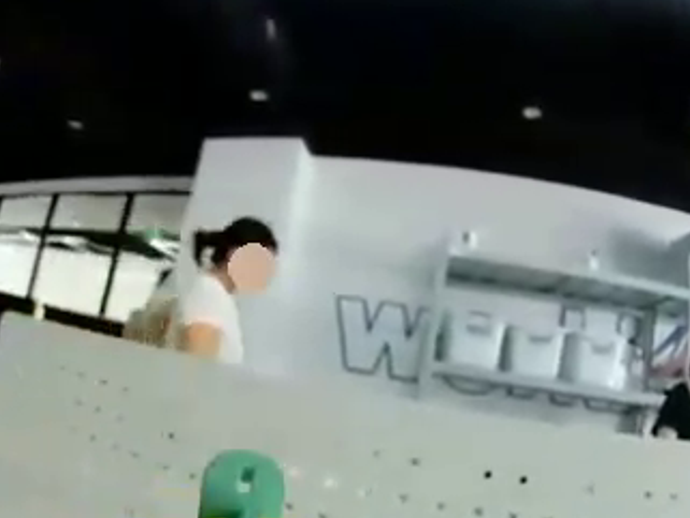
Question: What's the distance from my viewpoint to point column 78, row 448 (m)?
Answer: Roughly 0.319 m

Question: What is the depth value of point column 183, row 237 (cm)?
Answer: Roughly 281.2 cm

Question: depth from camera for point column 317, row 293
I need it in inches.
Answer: Roughly 112.2 in

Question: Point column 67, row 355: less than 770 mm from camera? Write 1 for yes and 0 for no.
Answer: 1

